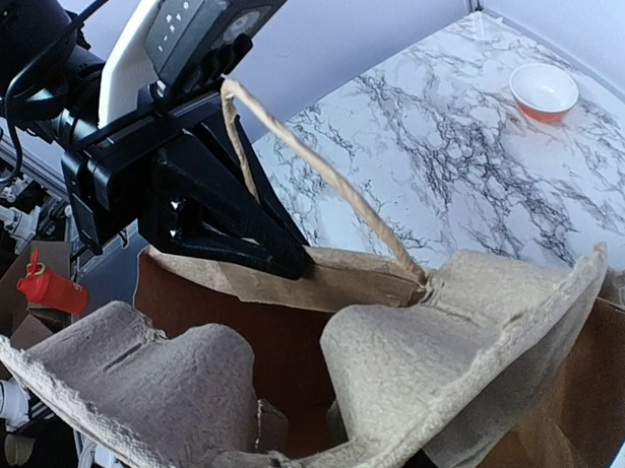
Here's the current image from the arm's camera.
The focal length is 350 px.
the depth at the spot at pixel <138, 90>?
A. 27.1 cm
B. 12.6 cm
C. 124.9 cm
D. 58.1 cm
B
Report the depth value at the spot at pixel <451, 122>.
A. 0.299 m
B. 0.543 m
B
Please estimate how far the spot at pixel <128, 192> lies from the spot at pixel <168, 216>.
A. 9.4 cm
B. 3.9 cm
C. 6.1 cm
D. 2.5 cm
D
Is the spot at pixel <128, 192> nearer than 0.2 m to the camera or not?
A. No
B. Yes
B
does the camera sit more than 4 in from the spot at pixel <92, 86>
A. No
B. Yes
B
